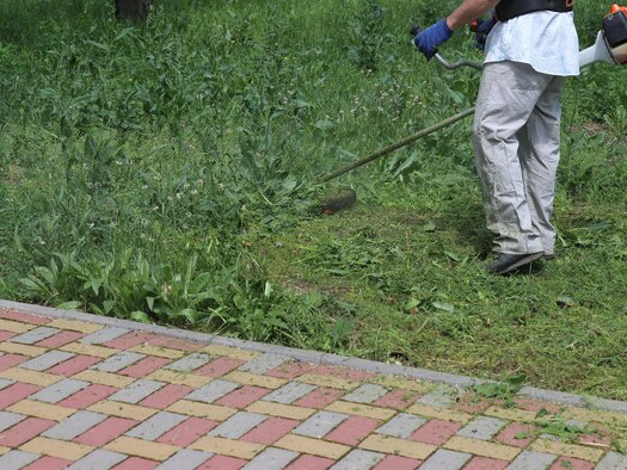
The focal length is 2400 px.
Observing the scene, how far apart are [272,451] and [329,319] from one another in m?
2.26

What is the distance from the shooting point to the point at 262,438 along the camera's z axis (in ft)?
26.1

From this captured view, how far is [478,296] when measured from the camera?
1060 centimetres

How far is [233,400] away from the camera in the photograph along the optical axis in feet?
28.1

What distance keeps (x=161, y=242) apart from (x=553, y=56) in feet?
6.50

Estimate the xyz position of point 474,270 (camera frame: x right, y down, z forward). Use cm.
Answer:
(75, 16, 1120)

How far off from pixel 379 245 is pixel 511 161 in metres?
1.13

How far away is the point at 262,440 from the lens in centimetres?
792

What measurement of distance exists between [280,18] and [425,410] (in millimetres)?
13361

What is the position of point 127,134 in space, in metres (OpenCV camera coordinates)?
(-1.20, -0.65, 15.41)

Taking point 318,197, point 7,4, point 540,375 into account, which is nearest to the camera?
point 540,375

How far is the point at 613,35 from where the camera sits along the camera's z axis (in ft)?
35.7

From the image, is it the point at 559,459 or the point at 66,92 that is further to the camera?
the point at 66,92

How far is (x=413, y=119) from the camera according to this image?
15569mm

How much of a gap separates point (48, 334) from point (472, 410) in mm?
2192

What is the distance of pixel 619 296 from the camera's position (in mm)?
10655

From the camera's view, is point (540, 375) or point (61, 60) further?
point (61, 60)

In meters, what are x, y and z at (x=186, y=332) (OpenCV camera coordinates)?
(-0.51, 0.40, 9.75)

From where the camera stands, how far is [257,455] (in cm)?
772

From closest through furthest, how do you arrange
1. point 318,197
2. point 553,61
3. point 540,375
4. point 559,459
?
1. point 559,459
2. point 540,375
3. point 553,61
4. point 318,197

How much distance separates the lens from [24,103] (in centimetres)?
1635

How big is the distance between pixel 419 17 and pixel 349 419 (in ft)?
43.1
